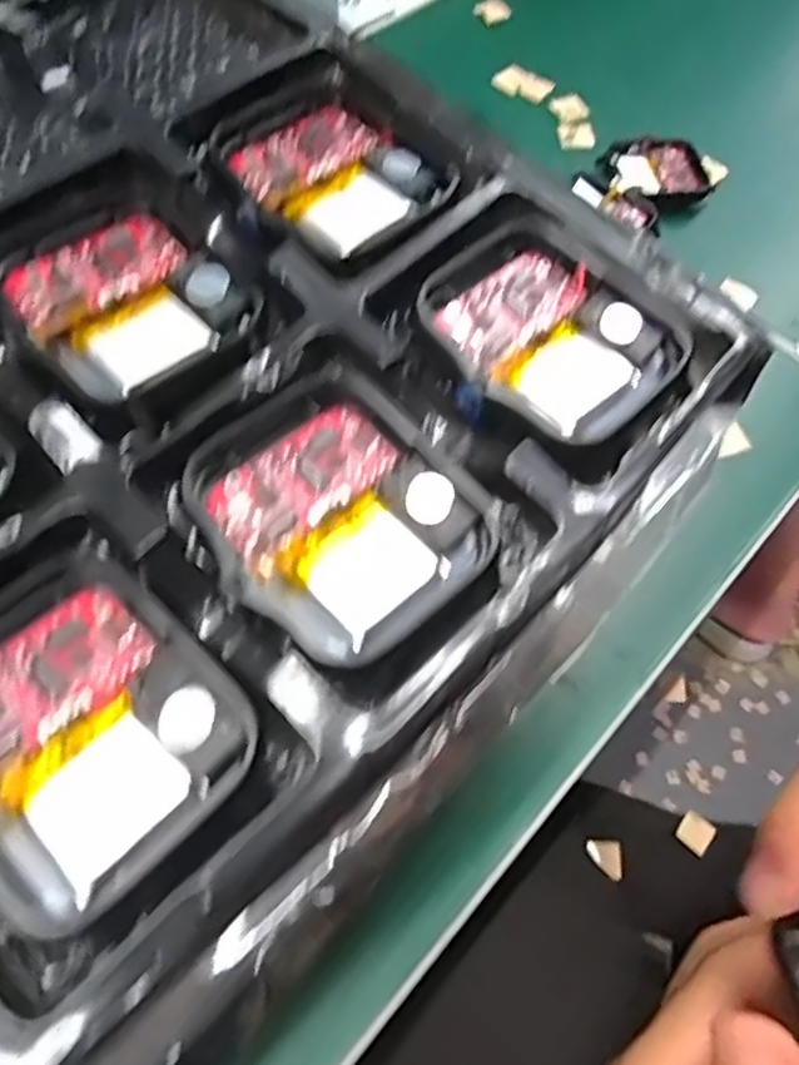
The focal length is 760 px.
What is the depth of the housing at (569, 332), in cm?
13.5
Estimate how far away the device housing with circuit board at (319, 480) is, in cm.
11.8
